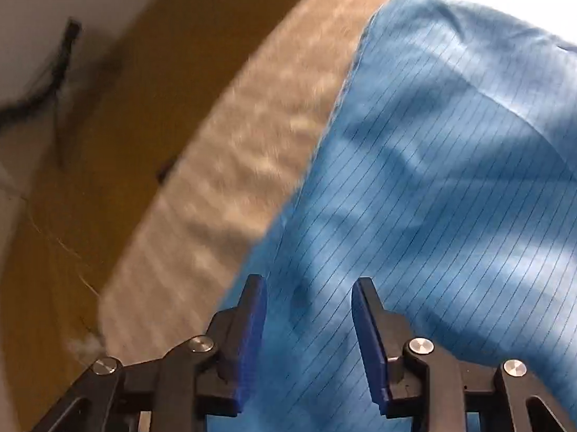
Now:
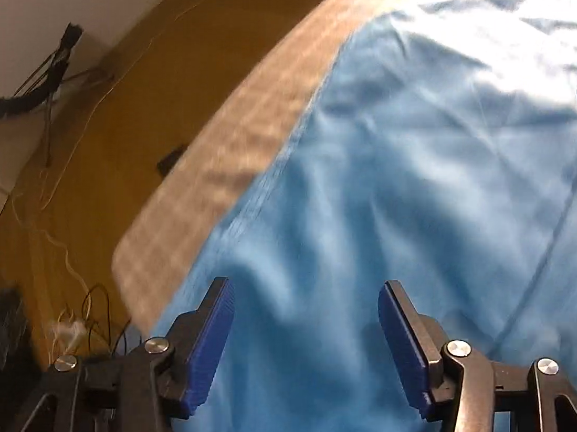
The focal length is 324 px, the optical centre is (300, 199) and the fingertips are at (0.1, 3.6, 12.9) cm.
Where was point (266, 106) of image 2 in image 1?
[261, 121]
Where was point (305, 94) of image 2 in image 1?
[314, 104]
